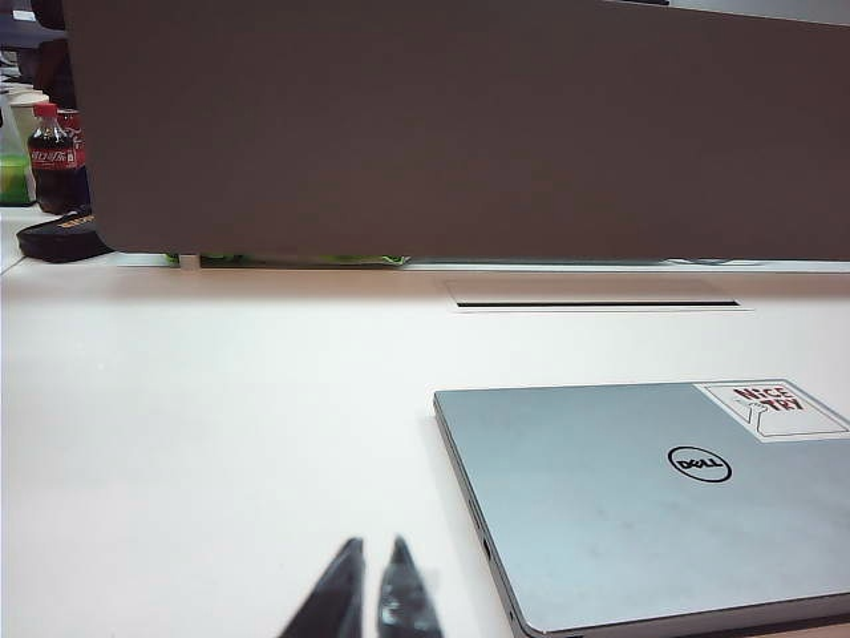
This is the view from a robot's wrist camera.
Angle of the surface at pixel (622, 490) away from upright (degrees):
89 degrees
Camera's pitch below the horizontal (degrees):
22 degrees
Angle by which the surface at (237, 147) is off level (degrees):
86 degrees
